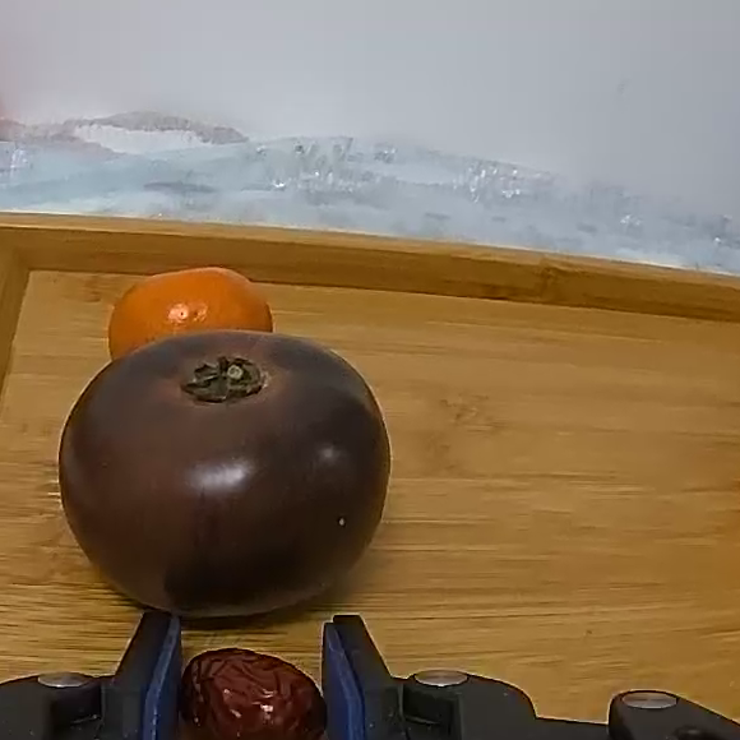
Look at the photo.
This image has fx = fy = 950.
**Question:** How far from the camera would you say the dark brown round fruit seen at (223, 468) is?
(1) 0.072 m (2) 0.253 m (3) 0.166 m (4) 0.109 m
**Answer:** 3

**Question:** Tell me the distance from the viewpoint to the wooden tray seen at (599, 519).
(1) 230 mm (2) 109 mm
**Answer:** 1

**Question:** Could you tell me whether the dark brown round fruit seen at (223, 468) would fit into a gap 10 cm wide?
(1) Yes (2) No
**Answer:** 1

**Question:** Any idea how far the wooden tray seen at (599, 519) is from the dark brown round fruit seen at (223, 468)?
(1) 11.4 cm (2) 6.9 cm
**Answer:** 1

